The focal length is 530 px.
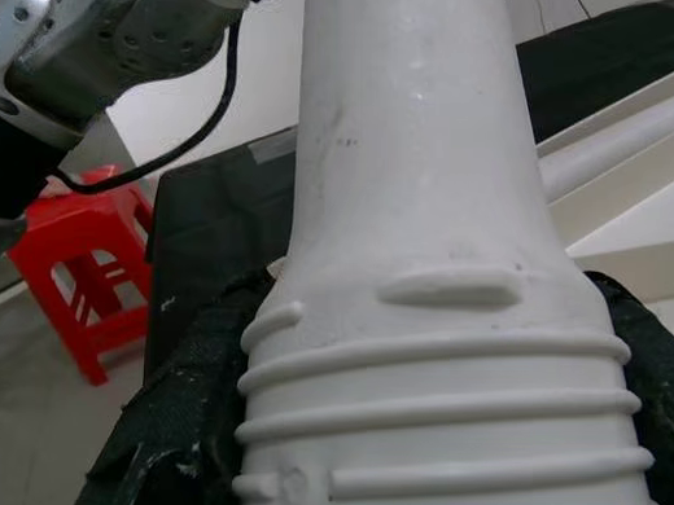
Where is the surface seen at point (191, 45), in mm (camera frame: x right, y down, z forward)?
(-58, -83, 211)

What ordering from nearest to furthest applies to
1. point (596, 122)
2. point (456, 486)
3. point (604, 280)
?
point (456, 486) → point (604, 280) → point (596, 122)

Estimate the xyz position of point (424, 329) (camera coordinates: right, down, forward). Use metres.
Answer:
(0.010, 0.008, 0.057)

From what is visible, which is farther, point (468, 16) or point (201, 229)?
point (201, 229)

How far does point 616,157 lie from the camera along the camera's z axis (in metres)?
0.317

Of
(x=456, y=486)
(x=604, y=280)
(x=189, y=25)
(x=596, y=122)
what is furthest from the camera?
(x=596, y=122)

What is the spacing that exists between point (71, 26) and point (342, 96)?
174mm

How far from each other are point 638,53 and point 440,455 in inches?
22.12

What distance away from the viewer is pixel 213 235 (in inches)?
16.44

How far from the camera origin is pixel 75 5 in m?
0.194

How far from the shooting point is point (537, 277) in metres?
0.060

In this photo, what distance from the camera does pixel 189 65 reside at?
22.0cm

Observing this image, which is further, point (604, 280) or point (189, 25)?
point (189, 25)

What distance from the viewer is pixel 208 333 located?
0.074 meters

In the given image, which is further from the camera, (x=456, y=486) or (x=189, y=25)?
(x=189, y=25)

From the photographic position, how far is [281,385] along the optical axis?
0.061 meters

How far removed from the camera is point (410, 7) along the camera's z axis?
0.068m

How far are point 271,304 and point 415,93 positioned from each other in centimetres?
3.2

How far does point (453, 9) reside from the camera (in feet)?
0.227

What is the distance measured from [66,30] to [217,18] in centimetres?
5.5

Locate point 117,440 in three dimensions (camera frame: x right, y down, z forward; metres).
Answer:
(-0.025, 0.022, 0.063)

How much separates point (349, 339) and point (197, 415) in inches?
0.82
